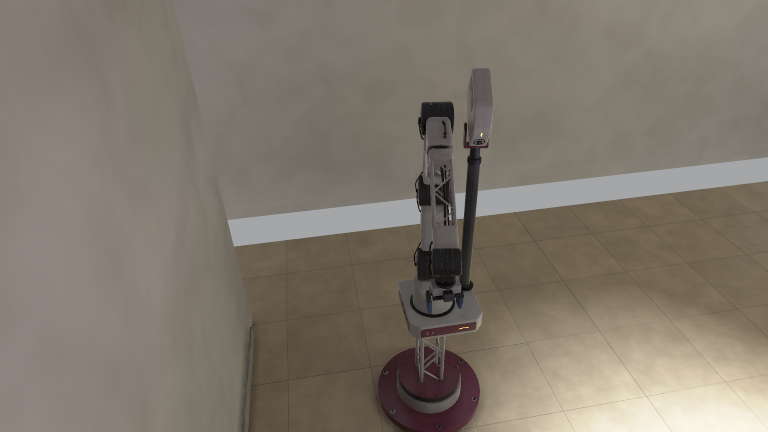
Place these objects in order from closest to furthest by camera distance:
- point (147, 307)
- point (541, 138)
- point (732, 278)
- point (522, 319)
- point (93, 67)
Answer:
point (93, 67) < point (147, 307) < point (522, 319) < point (732, 278) < point (541, 138)

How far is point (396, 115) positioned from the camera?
3.98 m

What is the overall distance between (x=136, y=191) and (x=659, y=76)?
4.25 m

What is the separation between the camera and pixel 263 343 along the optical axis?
10.076ft

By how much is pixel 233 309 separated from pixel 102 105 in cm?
159.9

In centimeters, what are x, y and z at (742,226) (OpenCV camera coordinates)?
(286.3, 8.4, 394.4)

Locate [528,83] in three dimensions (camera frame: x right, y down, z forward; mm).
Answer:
(1176, -1078, 4018)

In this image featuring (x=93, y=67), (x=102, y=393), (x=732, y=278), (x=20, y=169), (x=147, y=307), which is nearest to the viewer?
(x=20, y=169)

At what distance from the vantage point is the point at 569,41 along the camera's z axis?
3.88m

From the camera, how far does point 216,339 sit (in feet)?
7.25

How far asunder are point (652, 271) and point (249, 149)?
10.331 feet

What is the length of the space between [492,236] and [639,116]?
1.80 m

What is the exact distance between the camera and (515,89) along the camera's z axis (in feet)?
13.21

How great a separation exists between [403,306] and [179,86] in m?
1.40

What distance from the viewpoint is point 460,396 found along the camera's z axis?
2660 millimetres

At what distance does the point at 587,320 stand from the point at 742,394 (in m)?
0.85

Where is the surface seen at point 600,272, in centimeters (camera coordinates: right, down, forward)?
(154.9, 40.4, 353.3)

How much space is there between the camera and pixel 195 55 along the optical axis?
3470 millimetres

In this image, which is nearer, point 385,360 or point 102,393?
point 102,393

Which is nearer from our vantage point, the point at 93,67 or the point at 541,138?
the point at 93,67

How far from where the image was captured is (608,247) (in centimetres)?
377.0

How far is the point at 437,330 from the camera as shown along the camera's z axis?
7.333 feet
